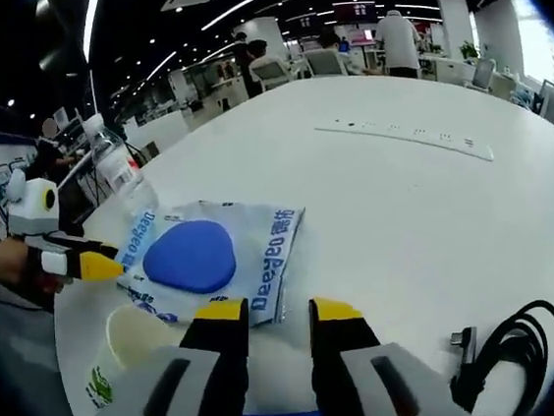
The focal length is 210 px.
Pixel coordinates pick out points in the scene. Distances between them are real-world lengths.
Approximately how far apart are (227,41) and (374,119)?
6.668m

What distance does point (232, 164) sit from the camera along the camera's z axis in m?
0.315

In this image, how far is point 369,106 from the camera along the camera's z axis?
1.211 feet

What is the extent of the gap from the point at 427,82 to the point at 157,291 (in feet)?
3.006

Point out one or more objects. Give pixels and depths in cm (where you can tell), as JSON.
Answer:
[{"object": "coiled black cable", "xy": [510, 357]}, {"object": "white power strip", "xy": [421, 136], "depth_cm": 23.6}, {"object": "cup", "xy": [132, 337]}, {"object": "bottle", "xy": [117, 169], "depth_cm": 21.7}, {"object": "wipes pack", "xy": [215, 254], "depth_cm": 16.3}]

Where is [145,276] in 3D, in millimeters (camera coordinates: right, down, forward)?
(-133, 69, 171)

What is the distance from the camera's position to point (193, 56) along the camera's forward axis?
443.4 cm

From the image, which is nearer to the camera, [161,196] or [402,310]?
[402,310]

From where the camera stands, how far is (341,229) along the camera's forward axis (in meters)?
0.163

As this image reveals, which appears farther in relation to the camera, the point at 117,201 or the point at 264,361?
the point at 117,201

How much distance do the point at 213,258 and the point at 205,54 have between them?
6638 mm

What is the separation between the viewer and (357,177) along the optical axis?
0.207 metres

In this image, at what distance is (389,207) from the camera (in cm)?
16.4

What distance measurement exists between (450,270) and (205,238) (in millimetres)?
203

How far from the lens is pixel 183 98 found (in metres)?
4.827

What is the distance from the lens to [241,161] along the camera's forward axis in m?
0.314

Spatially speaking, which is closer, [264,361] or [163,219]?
[264,361]

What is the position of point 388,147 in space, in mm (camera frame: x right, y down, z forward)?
(146, -81, 236)
